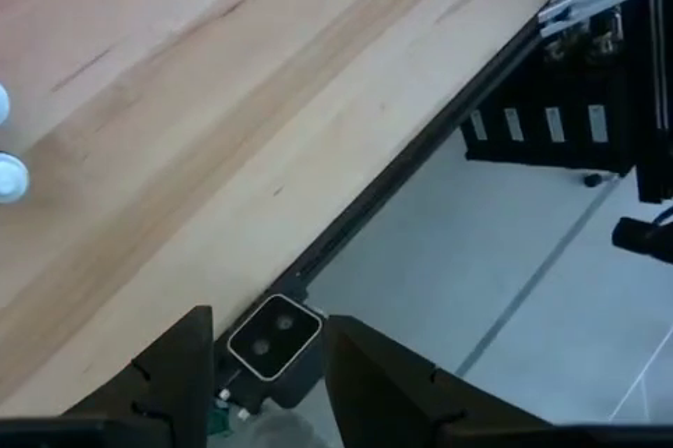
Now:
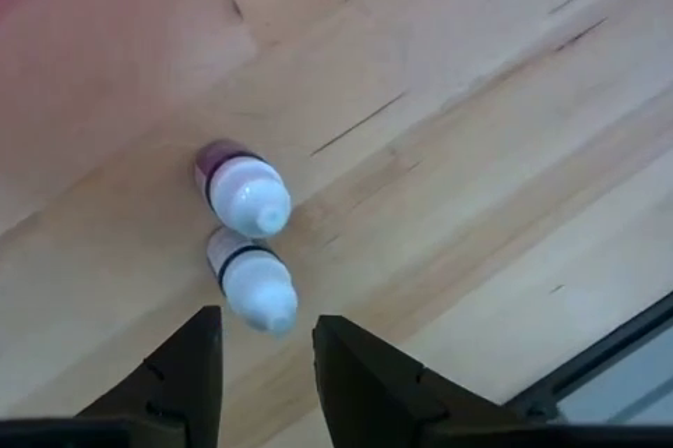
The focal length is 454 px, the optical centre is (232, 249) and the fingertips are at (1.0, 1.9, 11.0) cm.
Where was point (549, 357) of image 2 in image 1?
[288, 251]
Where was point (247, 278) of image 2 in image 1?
out of view
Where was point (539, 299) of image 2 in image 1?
[267, 200]
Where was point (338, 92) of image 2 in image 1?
[64, 43]
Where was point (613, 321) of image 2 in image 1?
[332, 213]
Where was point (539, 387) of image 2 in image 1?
[289, 273]
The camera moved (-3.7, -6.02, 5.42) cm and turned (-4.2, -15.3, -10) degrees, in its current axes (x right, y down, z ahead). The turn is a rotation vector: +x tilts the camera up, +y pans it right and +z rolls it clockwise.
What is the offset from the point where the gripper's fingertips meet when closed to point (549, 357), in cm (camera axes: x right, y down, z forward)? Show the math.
In image 1: (288, 251)
Lens distortion: small
Corrected for the turn = (288, 251) rotated by (4.2, 15.3, 10) degrees = (420, 238)
Shift in x = 420 − 549 = -129 px
Pixels from centre = 420 − 232 = 188 px
Depth = (focal length × move right − pixels from centre × move ahead) / shift = (454 × (-3.7) − 188 × 5.42) / (-129) = (-1679.8 − 1018.96) / (-129) = -2698.76 / (-129) = 20.9 cm
Right of the camera ≈ 14.8 cm
Down from the camera ≈ 5.1 cm
From the fingertips = (right, down, depth) − fingertips = (14.8, 5.1, 20.9) − (1.0, 1.9, 11.0) = (13.8, 3.2, 9.9) cm
Would the fingertips close on that exact spot? no
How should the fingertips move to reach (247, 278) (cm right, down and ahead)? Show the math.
In image 1: out of view, so can't triangulate
Depth ≈ 11.3 cm
Right of the camera = (x − centre x) × depth / focal length = (247 − 232) × 11.3 / 454 = 0.4 cm
Down from the camera = (y − centre y) × depth / focal length = (278 − 249) × 11.3 / 454 = 0.7 cm
From the fingertips = (right, down, depth) − fingertips = (0.4, 0.7, 11.3) − (1.0, 1.9, 11.0) = (-0.6, -1.2, 0.3) cm
Would the fingertips close on that exact spot? maybe
